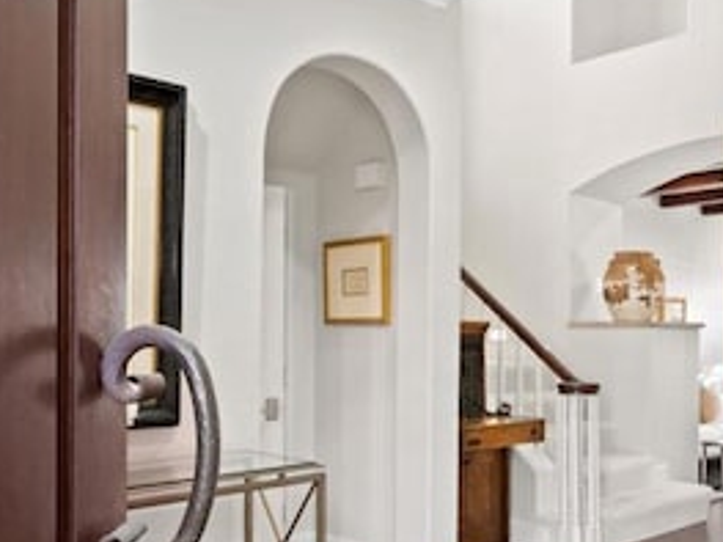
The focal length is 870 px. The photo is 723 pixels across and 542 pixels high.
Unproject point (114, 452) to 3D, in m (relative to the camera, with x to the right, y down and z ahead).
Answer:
(-0.22, 0.17, 0.81)

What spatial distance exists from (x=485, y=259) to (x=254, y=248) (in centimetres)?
295

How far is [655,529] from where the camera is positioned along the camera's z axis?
4.93 meters

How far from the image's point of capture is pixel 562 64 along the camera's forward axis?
5783mm

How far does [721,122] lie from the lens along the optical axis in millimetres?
4810

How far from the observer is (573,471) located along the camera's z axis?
14.5 feet

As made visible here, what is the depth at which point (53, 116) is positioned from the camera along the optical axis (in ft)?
2.37

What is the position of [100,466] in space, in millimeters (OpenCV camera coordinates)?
(-225, 173, 782)

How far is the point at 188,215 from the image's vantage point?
10.3 feet

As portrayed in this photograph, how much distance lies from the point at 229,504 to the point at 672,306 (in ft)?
17.3

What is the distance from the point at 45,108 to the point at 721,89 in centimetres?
482

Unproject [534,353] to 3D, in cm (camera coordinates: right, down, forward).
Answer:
(102, 48, 493)

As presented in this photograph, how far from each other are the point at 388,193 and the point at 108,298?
3440mm

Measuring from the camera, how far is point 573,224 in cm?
555

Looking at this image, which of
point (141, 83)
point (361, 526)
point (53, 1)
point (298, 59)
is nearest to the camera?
point (53, 1)

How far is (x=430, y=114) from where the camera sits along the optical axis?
4.01 metres

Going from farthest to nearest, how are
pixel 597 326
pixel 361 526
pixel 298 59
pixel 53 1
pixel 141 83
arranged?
pixel 597 326 > pixel 361 526 > pixel 298 59 > pixel 141 83 > pixel 53 1

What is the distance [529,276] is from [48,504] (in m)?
5.19

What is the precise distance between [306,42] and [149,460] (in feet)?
5.66

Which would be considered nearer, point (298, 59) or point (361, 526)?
point (298, 59)

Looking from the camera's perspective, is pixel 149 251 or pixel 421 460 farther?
pixel 421 460

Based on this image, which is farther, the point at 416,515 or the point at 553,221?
the point at 553,221

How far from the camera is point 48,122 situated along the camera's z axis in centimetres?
71
